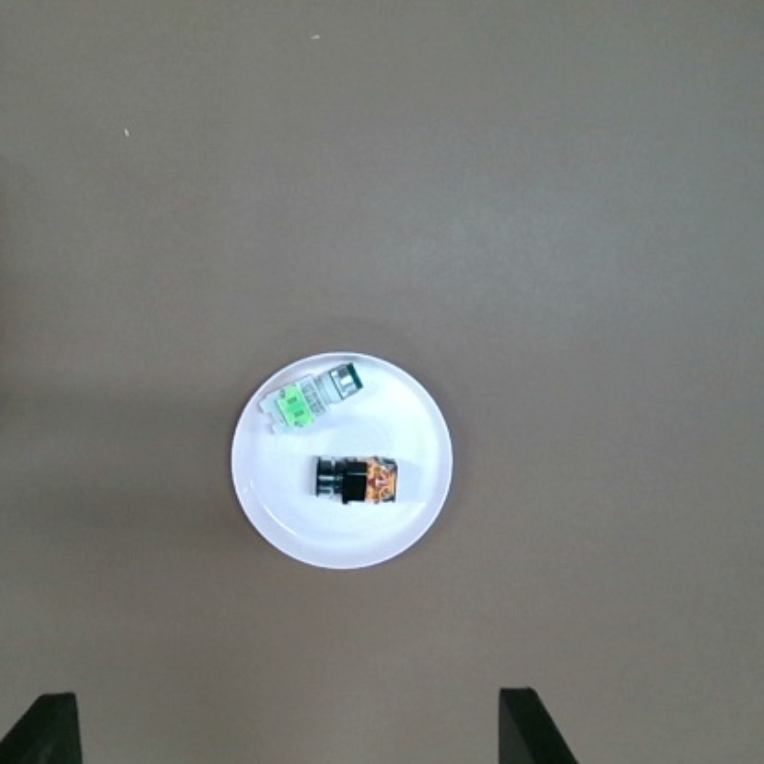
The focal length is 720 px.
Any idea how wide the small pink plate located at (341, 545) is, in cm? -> 18.6 centimeters
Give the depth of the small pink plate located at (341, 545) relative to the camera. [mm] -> 622 millimeters
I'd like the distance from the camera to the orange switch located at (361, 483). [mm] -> 588 millimeters
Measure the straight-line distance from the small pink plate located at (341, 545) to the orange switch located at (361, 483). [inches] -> 2.7 inches
